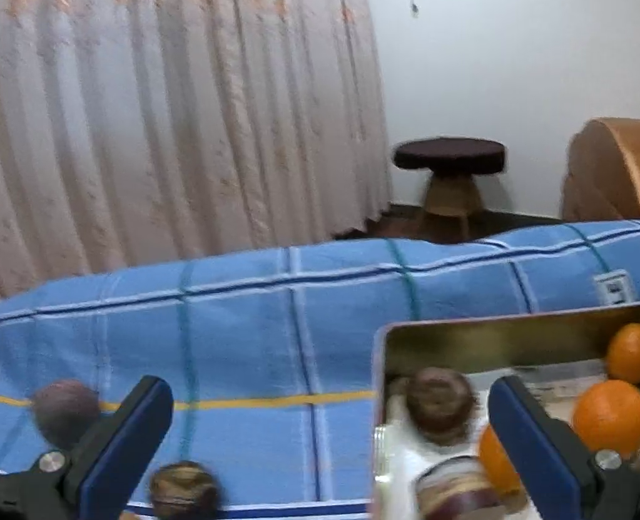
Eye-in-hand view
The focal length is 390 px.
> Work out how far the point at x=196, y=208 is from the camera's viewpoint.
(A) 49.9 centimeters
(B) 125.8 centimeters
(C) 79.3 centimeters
B
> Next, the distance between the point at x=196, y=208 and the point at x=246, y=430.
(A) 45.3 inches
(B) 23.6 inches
A
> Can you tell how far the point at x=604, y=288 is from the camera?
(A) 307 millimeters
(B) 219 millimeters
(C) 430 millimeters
B
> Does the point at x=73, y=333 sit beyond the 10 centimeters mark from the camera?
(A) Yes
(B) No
A
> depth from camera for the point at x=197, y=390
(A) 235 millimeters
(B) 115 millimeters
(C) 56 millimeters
A
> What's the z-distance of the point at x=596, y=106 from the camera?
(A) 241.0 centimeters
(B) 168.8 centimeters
B
